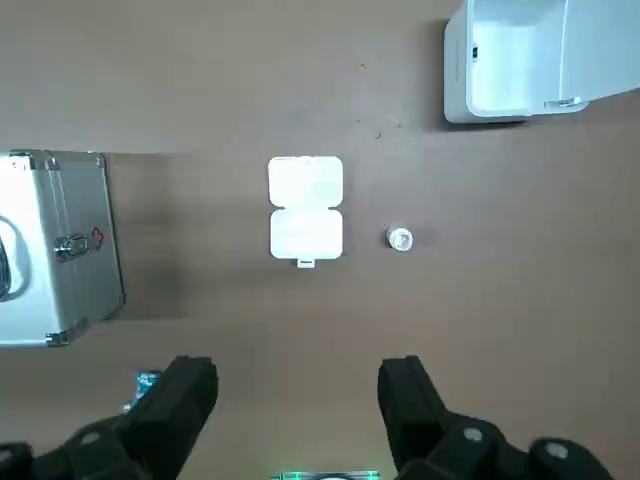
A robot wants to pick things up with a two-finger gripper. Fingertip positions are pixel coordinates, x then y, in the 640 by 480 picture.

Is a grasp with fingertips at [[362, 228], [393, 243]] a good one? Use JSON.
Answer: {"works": false, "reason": "finger_hits_object"}

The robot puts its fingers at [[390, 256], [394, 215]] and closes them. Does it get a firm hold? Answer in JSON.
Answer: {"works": true}

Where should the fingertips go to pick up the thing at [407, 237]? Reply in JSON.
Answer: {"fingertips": [[385, 247], [411, 224]]}

